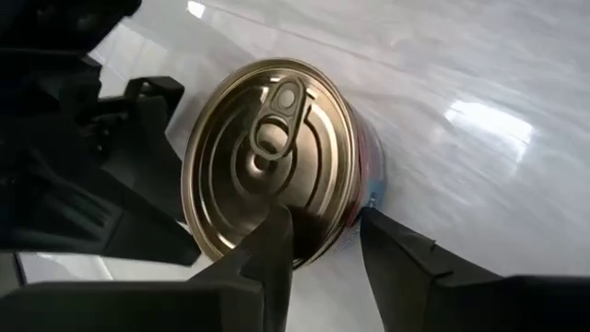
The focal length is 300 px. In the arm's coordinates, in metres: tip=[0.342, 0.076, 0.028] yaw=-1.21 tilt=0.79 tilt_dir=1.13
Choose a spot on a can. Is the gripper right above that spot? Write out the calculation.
Can: at (272, 157)
Where the gripper would land: (328, 218)
Gap right in the image: about -0.016 m
Gap up in the image: about 0.023 m
Image right, in the arm's axes = (cos(yaw), sin(yaw)) = (cos(-1.21), sin(-1.21)) = (0.353, -0.936)
Image up, in the arm's axes = (-sin(yaw), cos(yaw)) = (0.936, 0.353)
Move = gap right * image right + gap up * image up = -0.016 * (0.353, -0.936) + 0.023 * (0.936, 0.353) = (0.016, 0.023) m
New position = tip + move = (0.342, 0.076) + (0.016, 0.023) = (0.358, 0.099) m
Length of the move = sqrt(0.016^2 + 0.023^2) = 0.028 m
Lined up (within 0.02 m)? 0.028 >= 0.02, so no
